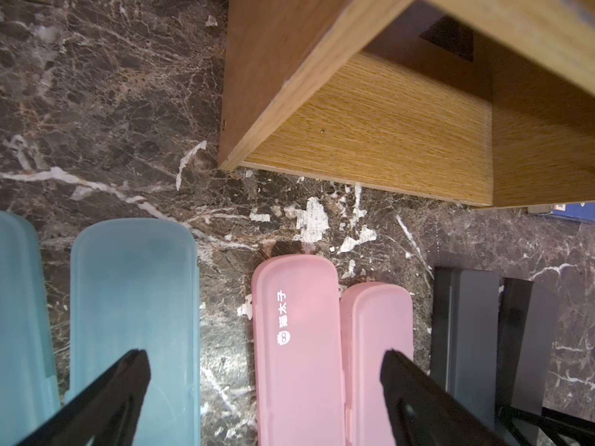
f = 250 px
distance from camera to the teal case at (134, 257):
16.2 cm
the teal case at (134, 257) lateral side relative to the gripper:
left
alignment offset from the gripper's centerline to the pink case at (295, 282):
2.5 cm to the right / 4.2 cm down
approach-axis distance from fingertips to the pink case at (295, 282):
9.5 cm
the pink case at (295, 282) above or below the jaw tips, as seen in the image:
above
